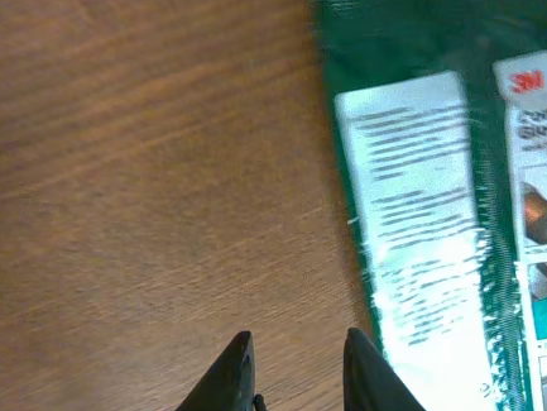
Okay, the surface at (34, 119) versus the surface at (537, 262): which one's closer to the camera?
the surface at (34, 119)
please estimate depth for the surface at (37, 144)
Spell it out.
seven inches
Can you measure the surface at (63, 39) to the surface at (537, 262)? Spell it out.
nine inches
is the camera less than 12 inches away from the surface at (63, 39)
yes
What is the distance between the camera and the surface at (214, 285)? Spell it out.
seven inches
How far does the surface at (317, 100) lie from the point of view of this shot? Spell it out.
seven inches
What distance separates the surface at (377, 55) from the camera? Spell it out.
seven inches
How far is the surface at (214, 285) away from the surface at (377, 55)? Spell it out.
five inches
